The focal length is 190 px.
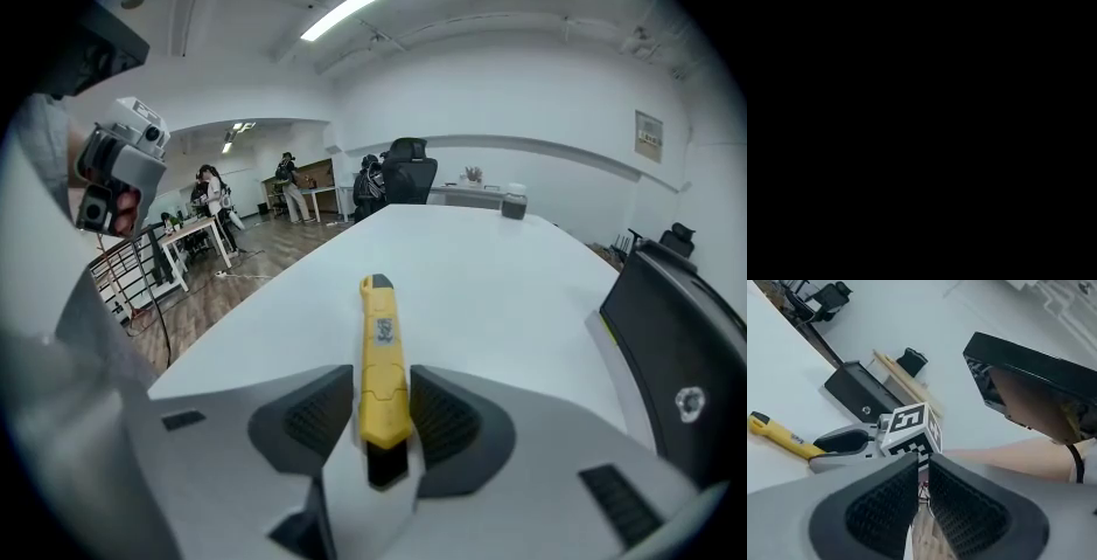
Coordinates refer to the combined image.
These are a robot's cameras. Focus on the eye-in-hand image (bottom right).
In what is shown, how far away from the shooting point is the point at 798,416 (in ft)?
1.048

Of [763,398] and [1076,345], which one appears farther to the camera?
[1076,345]

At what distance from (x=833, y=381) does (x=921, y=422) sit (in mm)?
289

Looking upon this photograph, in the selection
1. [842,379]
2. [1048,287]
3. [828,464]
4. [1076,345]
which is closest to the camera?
[828,464]

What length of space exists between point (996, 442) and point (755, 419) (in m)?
2.919

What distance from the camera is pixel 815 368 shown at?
48.6 cm

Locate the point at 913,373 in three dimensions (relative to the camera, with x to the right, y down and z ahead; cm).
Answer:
(-11.6, -64.7, 257.7)

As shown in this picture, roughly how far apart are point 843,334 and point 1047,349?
10.939ft

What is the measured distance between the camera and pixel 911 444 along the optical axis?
0.246m

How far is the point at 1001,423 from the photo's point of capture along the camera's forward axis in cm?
272.5

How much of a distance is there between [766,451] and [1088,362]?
3.688 meters

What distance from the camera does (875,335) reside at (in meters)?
2.746

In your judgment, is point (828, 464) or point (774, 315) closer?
point (828, 464)

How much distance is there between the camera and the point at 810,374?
0.442m

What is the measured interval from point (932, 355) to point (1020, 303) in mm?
1649

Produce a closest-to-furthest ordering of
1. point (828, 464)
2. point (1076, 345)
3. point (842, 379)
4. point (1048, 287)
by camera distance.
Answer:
point (828, 464), point (842, 379), point (1048, 287), point (1076, 345)

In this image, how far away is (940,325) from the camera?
101.68 inches

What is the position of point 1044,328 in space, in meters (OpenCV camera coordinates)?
(1.918, -1.313, 2.366)

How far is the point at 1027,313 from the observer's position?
235.7cm

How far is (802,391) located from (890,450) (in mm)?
271

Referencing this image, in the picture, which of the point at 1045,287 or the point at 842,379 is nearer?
the point at 842,379

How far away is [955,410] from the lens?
2.791 metres

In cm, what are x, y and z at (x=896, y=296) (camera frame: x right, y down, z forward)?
(-43.1, -195.5, 257.8)
